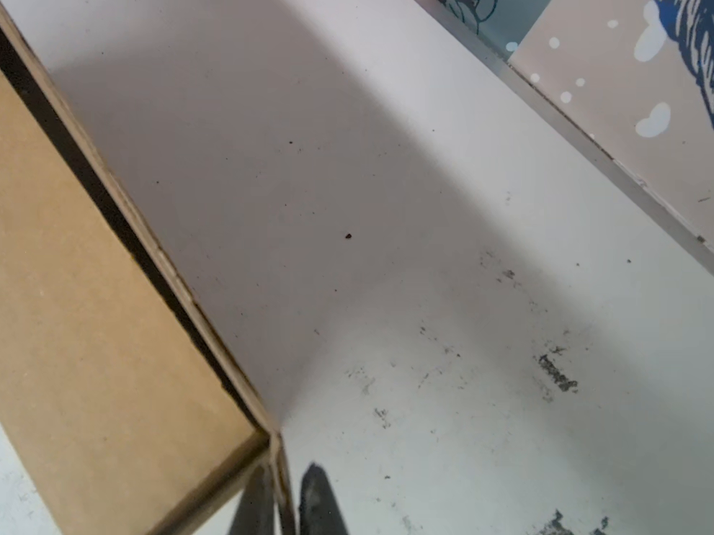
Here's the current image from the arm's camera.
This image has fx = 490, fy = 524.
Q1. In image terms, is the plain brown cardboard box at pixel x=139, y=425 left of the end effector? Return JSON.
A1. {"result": true}

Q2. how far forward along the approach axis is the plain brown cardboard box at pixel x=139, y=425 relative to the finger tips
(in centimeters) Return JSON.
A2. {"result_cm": 2.5}

